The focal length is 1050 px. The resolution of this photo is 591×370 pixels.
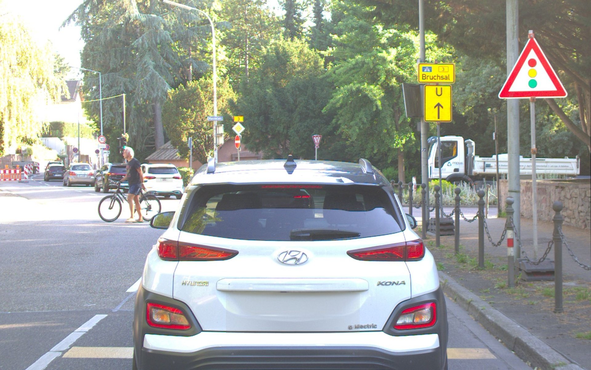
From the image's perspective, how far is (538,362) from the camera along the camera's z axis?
8.21m

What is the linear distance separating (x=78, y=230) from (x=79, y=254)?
16.3 ft

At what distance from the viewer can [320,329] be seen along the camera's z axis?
5.42m

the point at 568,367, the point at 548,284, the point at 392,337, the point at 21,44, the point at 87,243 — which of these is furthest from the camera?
the point at 21,44

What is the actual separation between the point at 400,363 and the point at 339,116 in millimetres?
54966

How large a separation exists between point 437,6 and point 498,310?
14373 mm

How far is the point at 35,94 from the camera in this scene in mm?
33453

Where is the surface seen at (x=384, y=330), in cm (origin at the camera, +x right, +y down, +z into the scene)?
(47, 77, 548)

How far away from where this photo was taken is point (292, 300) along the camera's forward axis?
17.7 ft

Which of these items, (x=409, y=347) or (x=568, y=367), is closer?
(x=409, y=347)

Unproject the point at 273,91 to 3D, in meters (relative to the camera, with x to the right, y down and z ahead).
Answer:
(-1.14, -5.06, 59.99)

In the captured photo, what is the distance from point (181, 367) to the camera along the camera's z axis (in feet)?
17.9

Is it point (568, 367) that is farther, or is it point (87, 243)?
point (87, 243)

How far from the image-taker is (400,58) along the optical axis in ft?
180

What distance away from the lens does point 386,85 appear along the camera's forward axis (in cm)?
5599

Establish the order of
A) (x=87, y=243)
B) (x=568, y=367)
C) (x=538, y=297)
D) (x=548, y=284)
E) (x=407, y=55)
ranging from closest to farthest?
(x=568, y=367) → (x=538, y=297) → (x=548, y=284) → (x=87, y=243) → (x=407, y=55)

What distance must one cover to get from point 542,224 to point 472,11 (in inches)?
191

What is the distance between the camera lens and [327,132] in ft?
190

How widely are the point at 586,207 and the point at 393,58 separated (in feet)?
117

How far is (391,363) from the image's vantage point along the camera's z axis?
17.7 ft

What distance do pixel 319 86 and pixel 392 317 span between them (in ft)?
176

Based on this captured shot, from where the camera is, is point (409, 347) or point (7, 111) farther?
point (7, 111)

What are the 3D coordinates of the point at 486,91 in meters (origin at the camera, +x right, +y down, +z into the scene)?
(9.82, -4.53, 53.62)
